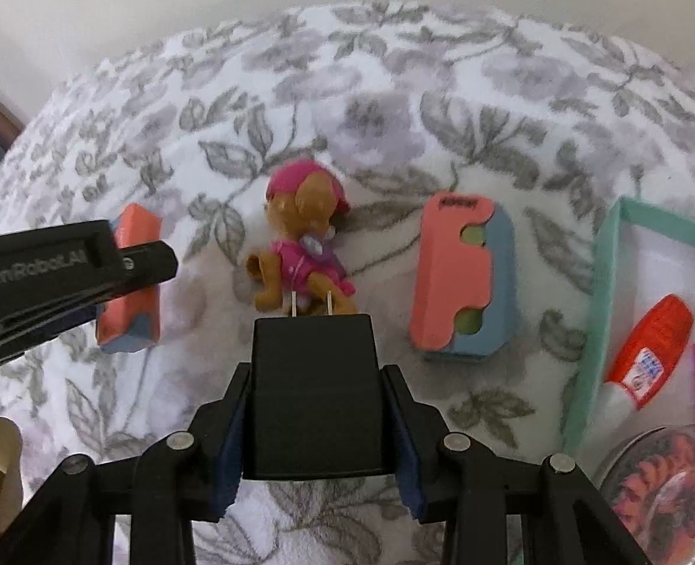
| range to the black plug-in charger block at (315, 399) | 0.098 metres. |
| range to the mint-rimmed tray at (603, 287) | 0.123 metres. |
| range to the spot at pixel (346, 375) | 0.103 metres. |
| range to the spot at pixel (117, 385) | 0.175 metres. |
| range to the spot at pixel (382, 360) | 0.152 metres. |
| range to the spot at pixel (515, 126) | 0.168 metres. |
